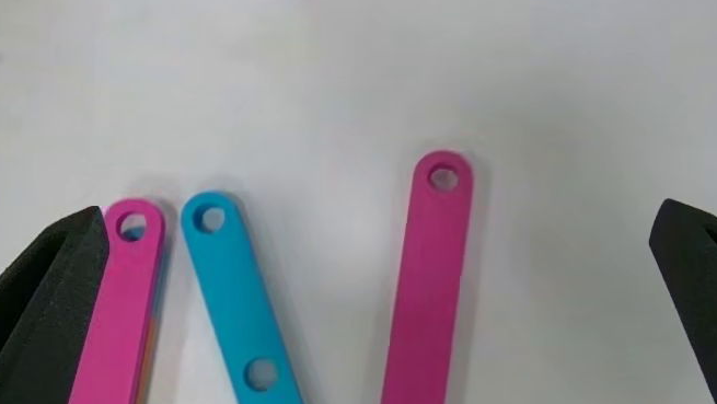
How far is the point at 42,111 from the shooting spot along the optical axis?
0.783 feet

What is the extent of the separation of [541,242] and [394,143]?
54 mm

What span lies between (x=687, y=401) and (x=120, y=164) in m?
0.185

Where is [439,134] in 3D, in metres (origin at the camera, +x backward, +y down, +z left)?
(-0.225, -0.021, -0.025)

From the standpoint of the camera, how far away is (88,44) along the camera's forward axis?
0.244 metres

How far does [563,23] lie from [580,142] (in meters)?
0.040

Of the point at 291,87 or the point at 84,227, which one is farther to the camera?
the point at 291,87

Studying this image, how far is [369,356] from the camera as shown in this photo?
0.208 metres

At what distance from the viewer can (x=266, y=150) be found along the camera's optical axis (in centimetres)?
22.8

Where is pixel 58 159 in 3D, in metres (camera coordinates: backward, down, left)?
(-0.234, -0.014, 0.100)

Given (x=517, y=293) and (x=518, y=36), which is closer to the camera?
(x=517, y=293)

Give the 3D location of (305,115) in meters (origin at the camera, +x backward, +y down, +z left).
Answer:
(-0.230, -0.027, 0.017)

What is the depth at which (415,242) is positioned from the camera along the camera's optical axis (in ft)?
0.685

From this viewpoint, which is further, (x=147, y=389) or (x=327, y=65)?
(x=327, y=65)

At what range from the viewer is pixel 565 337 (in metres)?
0.205

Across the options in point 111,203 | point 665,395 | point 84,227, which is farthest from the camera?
point 111,203

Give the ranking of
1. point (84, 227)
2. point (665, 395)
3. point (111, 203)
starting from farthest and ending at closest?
point (111, 203), point (665, 395), point (84, 227)

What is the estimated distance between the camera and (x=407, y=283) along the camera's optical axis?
0.675 ft

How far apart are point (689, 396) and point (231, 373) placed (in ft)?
0.423

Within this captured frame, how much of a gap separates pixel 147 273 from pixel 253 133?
0.056 meters

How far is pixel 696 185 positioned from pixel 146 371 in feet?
0.569

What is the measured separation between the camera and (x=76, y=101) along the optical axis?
0.239 metres

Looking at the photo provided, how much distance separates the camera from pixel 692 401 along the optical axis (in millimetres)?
198
